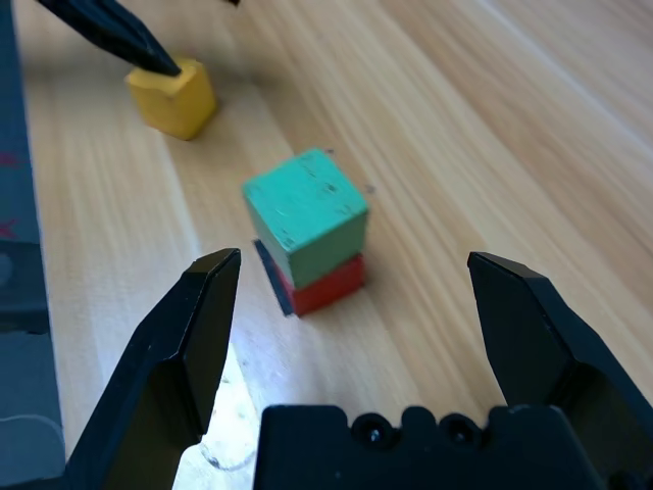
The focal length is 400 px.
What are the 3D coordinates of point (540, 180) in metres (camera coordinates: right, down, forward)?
(0.146, -0.044, 0.268)

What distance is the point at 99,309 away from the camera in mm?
227

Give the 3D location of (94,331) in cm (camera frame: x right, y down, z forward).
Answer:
(-12.6, 4.7, 22.1)

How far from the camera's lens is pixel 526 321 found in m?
0.096

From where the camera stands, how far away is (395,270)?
23.8 centimetres

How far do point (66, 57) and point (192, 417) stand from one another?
36.7cm

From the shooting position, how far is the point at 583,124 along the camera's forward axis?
0.291m

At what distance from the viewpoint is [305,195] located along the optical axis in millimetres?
175

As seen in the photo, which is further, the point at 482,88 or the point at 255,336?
the point at 482,88

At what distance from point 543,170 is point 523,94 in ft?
0.247

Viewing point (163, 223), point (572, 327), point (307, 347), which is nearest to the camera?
point (572, 327)

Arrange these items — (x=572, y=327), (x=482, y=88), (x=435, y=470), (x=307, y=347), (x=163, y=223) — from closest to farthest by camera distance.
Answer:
(x=435, y=470), (x=572, y=327), (x=307, y=347), (x=163, y=223), (x=482, y=88)

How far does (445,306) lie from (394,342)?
3.6 cm

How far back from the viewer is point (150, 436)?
7.2 cm

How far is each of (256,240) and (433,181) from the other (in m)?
0.123

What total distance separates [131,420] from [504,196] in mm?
255

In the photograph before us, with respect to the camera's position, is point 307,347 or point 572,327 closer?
point 572,327

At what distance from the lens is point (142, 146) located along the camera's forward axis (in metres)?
0.287

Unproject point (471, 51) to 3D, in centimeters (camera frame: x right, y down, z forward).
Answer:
(12.5, -16.2, 33.4)

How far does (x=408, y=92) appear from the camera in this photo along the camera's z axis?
1.027 ft

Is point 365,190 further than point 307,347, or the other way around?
point 365,190

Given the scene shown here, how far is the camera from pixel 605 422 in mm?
74

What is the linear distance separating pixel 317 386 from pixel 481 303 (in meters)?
0.113
